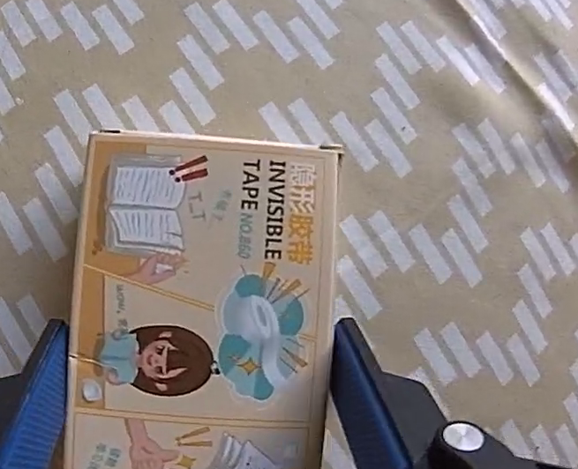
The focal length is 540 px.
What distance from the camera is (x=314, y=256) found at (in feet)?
0.38

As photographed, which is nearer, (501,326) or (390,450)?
(390,450)

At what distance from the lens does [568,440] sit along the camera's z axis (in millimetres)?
138

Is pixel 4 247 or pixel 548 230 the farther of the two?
pixel 548 230

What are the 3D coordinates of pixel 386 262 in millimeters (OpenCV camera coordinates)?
(24, 7, 135)

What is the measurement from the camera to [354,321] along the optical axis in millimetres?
119

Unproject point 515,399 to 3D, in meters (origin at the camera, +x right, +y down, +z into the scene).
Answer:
(0.064, 0.046, 0.137)

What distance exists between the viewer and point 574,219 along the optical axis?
14.6 centimetres

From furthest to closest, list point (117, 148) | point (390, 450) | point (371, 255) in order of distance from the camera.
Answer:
point (371, 255)
point (117, 148)
point (390, 450)

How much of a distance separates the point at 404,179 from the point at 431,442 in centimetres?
7.4

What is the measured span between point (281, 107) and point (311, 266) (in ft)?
0.14

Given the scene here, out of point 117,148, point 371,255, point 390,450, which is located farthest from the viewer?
point 371,255

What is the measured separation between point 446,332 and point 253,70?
3.30 inches

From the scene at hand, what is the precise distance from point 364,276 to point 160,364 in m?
0.05

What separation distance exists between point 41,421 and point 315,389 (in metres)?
0.06

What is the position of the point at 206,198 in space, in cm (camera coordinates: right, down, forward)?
(-1.7, -0.8, 11.3)

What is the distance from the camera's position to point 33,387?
0.291 feet

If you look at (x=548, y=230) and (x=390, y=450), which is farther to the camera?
(x=548, y=230)

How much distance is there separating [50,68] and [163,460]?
0.330ft

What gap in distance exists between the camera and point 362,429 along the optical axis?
0.10 m

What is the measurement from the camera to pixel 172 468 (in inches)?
4.11

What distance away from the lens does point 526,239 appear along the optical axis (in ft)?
0.47

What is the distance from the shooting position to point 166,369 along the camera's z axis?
0.11 m
